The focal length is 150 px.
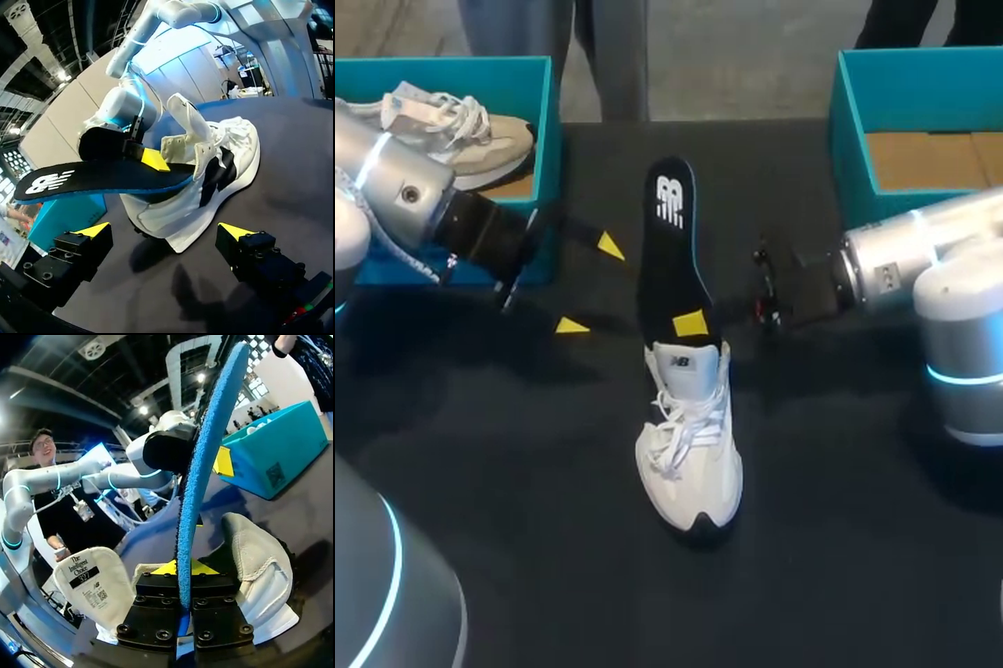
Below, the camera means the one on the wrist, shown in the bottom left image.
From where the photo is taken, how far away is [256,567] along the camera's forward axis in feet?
0.226

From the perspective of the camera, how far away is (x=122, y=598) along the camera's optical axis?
0.125 metres

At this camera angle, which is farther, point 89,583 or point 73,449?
point 73,449

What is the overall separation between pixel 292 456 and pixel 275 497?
0.342 ft

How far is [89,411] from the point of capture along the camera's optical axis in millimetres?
3982

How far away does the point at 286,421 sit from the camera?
197 millimetres

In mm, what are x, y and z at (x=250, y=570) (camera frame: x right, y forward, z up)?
(48, 69, -41)

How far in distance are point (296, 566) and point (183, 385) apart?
7.315 meters

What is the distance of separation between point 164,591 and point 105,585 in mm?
85

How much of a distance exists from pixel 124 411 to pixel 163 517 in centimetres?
625.6

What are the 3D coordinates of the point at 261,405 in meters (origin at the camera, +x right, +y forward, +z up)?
(4.014, 4.382, 4.370)

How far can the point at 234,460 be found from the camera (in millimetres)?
308

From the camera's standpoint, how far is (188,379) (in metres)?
4.791

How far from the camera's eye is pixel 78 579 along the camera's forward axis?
0.104 m

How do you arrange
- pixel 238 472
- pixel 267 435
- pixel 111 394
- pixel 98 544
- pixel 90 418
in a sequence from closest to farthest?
pixel 267 435 → pixel 238 472 → pixel 98 544 → pixel 111 394 → pixel 90 418

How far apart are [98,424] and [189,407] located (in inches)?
178.69

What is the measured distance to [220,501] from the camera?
42.2 centimetres

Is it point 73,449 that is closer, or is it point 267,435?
point 267,435

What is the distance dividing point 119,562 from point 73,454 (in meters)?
6.674

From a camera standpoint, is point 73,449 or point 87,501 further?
point 73,449

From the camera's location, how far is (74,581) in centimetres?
10.0

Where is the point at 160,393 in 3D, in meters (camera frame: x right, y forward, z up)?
(-0.432, 5.125, 4.705)

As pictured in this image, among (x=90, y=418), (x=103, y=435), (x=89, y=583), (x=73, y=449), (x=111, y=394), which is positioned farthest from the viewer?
(x=103, y=435)
